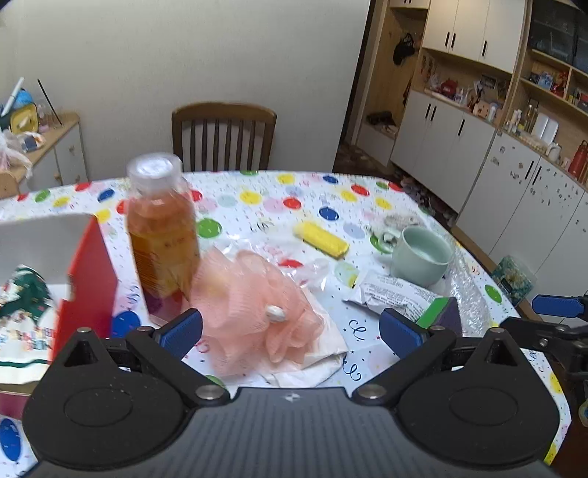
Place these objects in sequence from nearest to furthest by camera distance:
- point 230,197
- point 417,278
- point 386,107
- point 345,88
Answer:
point 417,278 → point 230,197 → point 345,88 → point 386,107

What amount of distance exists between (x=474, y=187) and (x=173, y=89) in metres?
2.093

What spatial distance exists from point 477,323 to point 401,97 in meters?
3.010

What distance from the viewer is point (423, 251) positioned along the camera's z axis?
0.412m

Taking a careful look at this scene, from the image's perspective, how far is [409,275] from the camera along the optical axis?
364mm

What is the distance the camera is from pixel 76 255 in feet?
0.657

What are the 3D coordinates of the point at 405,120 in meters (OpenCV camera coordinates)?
(1.096, -1.205, 2.293)

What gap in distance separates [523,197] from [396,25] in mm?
2297

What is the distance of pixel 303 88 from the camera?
1137mm

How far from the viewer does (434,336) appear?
9.0 centimetres

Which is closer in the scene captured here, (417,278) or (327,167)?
(417,278)

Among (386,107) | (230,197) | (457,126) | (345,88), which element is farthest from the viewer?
(386,107)

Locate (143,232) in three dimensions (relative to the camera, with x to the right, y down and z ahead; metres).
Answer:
(-0.119, -0.011, 0.198)

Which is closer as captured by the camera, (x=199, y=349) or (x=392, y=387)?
(x=392, y=387)

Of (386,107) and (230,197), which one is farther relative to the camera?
(386,107)

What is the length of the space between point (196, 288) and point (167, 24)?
1.103 metres

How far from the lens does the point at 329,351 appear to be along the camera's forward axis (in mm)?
270

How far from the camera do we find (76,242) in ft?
0.848

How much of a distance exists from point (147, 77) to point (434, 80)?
99.62 inches

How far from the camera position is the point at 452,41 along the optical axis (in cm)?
153.0

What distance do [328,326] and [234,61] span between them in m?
1.115

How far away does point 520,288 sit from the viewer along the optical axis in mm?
1390

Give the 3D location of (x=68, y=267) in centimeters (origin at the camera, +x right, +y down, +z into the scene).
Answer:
(-29.2, 2.8, 27.1)
